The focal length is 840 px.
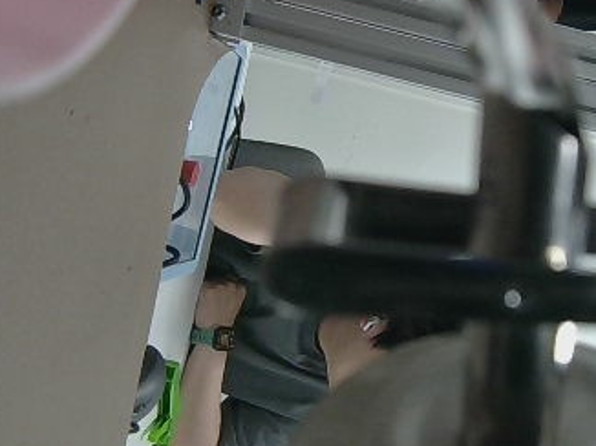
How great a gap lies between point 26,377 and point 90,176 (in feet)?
0.341

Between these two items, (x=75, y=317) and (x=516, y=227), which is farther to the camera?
(x=75, y=317)

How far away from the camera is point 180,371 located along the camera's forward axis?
129.0 cm

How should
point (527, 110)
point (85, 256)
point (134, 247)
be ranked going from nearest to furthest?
point (527, 110) < point (85, 256) < point (134, 247)

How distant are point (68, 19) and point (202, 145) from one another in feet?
2.987

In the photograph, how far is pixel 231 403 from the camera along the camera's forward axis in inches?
57.13

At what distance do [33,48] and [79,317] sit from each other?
421mm

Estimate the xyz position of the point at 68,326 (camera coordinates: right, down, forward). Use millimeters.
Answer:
(-122, 55, 474)

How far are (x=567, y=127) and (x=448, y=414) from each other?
66mm

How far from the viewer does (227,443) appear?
4.644ft

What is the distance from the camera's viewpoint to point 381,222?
0.146 metres

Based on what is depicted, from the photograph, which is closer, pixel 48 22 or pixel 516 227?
pixel 48 22

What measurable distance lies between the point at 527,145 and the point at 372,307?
35mm

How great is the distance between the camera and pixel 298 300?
0.439 ft

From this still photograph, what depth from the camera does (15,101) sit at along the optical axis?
1.132 feet

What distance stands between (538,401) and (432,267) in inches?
1.30

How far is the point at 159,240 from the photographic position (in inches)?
24.39

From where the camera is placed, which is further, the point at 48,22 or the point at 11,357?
the point at 11,357

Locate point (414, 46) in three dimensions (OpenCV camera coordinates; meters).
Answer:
(0.076, -0.117, 0.552)

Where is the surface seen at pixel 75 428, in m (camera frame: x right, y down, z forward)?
(-0.134, 0.125, 0.538)

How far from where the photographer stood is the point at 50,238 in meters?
0.418

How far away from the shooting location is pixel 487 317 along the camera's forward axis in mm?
131

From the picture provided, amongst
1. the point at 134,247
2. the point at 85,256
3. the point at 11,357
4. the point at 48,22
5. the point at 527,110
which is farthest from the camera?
the point at 134,247
